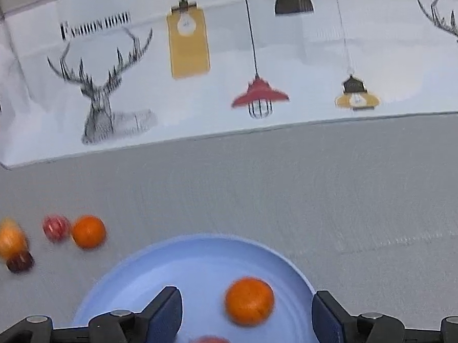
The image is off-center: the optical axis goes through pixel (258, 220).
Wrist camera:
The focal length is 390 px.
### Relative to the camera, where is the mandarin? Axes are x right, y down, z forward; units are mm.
(2, 69, 280)

